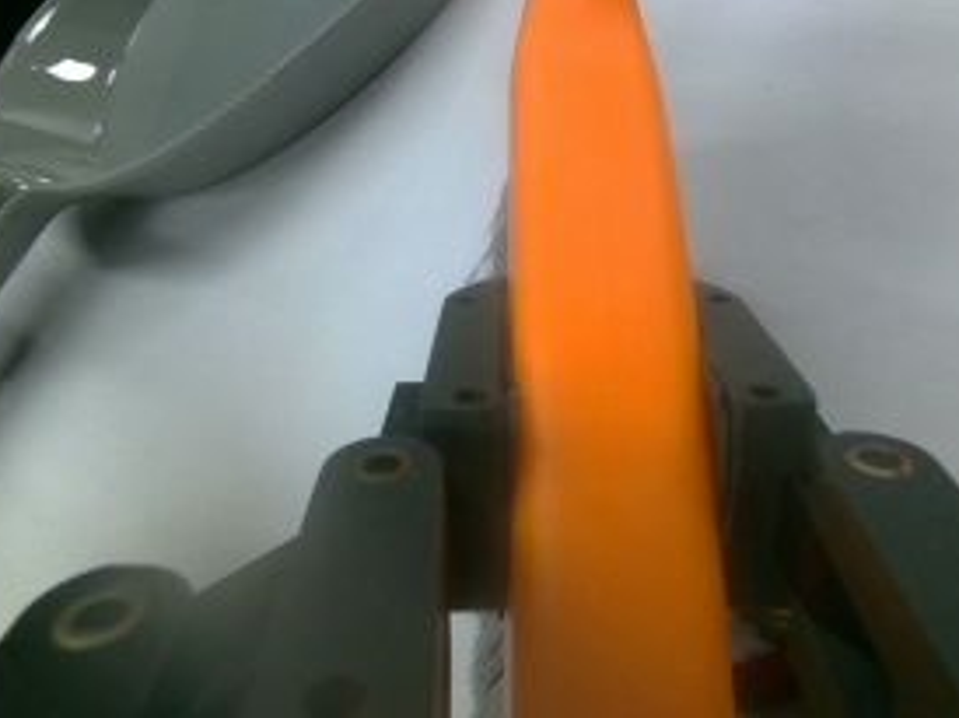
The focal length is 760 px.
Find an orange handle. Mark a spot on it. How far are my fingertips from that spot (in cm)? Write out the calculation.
Where the fingertips would meet: pixel (580, 340), depth ≈ 11.2 cm
Orange handle: pixel (617, 621), depth ≈ 7.0 cm
Forward = object depth - fingertip depth = 7.0 - 11.2 = -4.2 cm
Right of the fingertips ≈ 0.0 cm
Down from the fingertips ≈ 2.4 cm
Straight-line distance = √(forward² + right² + down²) = √((-4.2)² + 0.0² + 2.4²) = 4.8 cm
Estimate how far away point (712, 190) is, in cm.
15.9
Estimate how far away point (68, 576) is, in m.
0.189
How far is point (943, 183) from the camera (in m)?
0.138
